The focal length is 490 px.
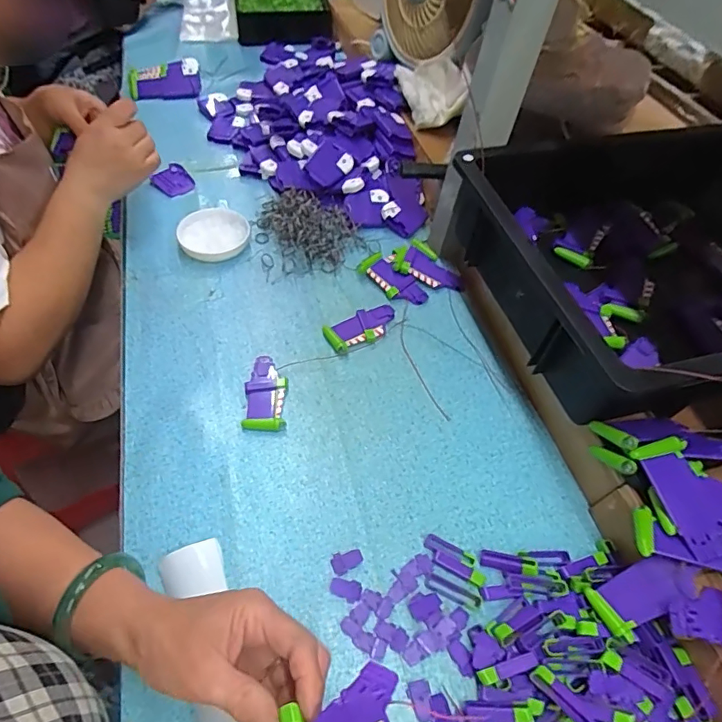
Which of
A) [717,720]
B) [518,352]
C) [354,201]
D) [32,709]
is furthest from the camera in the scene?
[354,201]

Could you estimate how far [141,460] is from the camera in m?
0.445

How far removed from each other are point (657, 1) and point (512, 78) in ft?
0.413

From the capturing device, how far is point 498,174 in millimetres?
568

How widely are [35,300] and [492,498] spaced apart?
522mm

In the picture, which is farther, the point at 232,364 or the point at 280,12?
the point at 280,12

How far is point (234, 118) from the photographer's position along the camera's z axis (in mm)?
846

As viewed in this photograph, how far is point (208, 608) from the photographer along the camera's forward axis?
275 mm

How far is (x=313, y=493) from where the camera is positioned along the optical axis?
0.445m

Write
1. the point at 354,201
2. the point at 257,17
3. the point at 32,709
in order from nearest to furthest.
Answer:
the point at 32,709 < the point at 354,201 < the point at 257,17

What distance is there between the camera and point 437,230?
26.85 inches

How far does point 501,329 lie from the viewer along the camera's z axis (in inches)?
22.18

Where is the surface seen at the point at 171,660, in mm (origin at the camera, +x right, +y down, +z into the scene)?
(-107, 169, 255)

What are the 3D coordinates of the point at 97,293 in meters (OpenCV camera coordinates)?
(-0.412, -0.104, 0.736)

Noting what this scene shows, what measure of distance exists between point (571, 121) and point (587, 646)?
60.1 centimetres

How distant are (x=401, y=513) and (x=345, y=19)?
37.77 inches

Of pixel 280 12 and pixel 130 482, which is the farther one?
pixel 280 12

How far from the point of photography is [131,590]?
30.1 cm

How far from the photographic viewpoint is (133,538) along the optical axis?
1.320ft

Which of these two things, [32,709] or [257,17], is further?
[257,17]

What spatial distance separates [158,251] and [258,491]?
1.207 feet

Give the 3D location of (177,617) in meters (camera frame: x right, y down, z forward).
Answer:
(-0.109, 0.152, 0.269)

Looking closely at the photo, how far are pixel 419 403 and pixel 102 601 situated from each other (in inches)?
13.41
